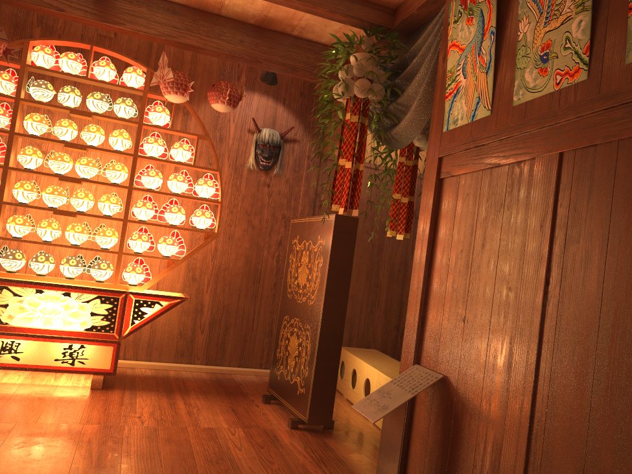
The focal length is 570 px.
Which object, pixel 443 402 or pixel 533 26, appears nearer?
pixel 533 26

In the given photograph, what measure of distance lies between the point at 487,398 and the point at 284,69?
283cm

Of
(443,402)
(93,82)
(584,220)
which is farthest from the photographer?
(93,82)

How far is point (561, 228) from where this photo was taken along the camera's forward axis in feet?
5.82

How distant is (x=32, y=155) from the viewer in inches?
149

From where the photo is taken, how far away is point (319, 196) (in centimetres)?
498

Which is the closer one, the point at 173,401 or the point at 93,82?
the point at 173,401

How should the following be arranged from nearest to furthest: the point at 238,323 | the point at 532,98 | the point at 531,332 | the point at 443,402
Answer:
the point at 531,332 → the point at 532,98 → the point at 443,402 → the point at 238,323

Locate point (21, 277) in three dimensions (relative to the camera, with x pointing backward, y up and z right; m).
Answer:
(-3.76, -0.26, -1.85)

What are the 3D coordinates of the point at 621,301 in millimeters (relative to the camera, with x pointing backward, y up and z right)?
(-1505, -175, 833)

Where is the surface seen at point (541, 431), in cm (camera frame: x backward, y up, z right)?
(-173, -61, 70)

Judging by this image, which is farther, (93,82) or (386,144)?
(93,82)

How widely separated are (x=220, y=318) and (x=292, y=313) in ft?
3.98

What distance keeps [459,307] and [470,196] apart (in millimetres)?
457

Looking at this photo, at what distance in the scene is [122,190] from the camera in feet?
14.9

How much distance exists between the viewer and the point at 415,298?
2.62 metres

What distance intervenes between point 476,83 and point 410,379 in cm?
128

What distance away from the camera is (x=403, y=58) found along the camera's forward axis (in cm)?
330

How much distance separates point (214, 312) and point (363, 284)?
4.30 feet

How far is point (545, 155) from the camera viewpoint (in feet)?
6.20

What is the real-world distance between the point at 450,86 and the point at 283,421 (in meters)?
2.13

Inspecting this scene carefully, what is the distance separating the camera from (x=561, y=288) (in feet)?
5.70

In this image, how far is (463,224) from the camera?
7.74 ft
